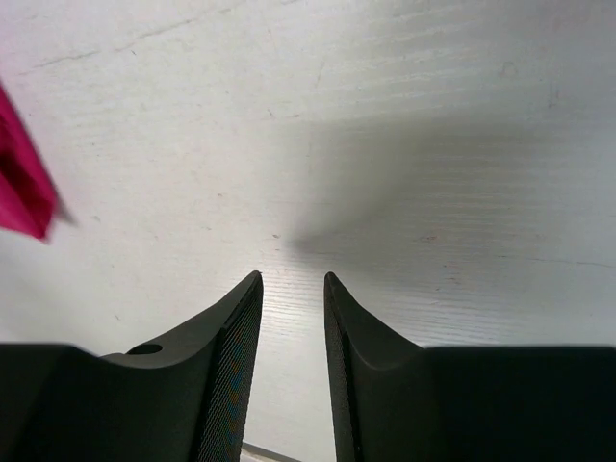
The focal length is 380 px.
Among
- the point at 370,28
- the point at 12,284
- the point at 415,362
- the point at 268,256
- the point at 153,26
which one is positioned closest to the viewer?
the point at 415,362

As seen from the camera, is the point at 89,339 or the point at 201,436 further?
the point at 89,339

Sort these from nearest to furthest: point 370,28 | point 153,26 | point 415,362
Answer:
point 415,362 < point 370,28 < point 153,26

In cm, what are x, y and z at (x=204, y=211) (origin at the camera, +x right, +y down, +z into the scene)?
(-4.8, -1.2, 17.3)

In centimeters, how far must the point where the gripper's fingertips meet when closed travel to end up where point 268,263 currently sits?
3.5

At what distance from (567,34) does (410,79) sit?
1.41 inches

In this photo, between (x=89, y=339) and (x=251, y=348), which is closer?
(x=251, y=348)

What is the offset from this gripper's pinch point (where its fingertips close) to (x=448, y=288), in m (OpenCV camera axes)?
(0.062, 0.004, 0.000)

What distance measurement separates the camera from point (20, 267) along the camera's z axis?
1.007ft

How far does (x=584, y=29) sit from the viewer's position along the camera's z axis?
8.3 cm

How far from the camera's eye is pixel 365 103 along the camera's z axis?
112 mm

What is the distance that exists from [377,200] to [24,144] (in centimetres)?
18.0

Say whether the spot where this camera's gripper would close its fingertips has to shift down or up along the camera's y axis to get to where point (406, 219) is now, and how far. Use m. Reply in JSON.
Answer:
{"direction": "up", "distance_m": 0.023}

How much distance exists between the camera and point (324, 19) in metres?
0.10

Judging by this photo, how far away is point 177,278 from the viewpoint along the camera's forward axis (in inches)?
8.78

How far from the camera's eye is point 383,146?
11.9 centimetres

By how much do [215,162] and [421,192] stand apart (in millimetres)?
80

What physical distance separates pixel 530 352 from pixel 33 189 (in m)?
0.24

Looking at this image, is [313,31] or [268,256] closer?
[313,31]

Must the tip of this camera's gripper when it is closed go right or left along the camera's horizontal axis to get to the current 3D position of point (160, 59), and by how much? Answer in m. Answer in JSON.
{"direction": "left", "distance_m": 0.044}

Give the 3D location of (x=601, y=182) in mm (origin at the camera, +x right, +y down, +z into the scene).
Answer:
(80, -15, 102)

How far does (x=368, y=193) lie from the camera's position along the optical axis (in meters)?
0.13

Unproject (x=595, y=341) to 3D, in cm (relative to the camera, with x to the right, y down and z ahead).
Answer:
(10.7, 3.9, 13.9)

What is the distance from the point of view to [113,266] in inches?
9.59

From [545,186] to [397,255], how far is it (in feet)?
0.18

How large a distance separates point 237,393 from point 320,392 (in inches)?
6.89

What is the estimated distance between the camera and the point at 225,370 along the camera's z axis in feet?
0.27
